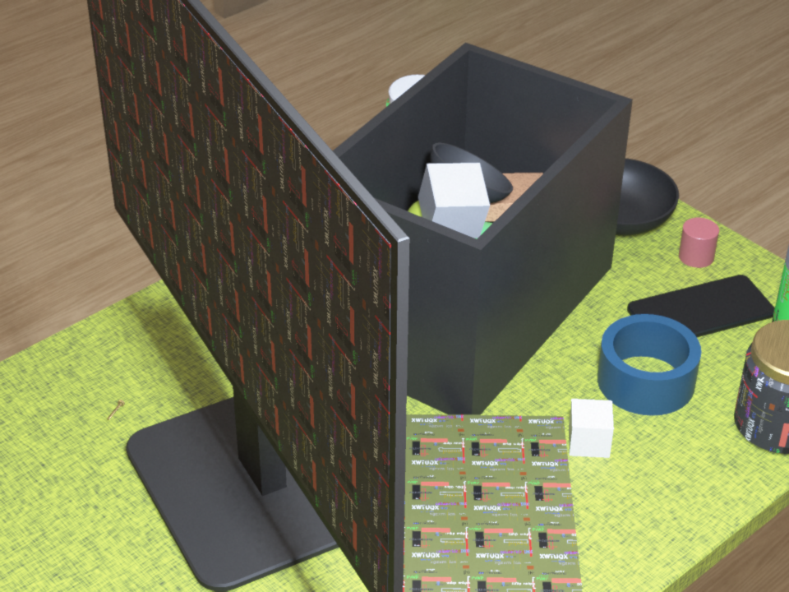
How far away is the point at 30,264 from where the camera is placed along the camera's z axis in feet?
9.365

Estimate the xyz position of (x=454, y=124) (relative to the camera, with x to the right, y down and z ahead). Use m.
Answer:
(0.066, -0.187, 1.689)

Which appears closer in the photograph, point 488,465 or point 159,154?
point 159,154

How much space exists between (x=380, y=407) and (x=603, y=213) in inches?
25.39

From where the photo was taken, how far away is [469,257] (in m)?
1.401

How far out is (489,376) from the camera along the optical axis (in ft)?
4.990

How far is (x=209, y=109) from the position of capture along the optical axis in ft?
3.911

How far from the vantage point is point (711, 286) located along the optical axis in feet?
5.524

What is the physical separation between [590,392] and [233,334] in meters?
0.419

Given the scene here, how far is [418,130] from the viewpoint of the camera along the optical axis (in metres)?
1.620

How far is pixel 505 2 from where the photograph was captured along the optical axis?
3.618 metres

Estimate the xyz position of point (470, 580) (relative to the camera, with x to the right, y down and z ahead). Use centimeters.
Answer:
(6.7, 25.0, 135.8)

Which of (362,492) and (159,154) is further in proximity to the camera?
(159,154)

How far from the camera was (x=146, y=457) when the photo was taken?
4.846ft

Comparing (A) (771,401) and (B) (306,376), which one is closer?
(B) (306,376)

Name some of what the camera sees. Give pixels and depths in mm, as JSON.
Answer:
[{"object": "cylinder", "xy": [699, 242], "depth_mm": 1699}, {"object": "block", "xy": [454, 196], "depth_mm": 1473}]

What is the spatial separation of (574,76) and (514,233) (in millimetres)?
1996

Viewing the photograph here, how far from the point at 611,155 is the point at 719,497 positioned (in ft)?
1.205
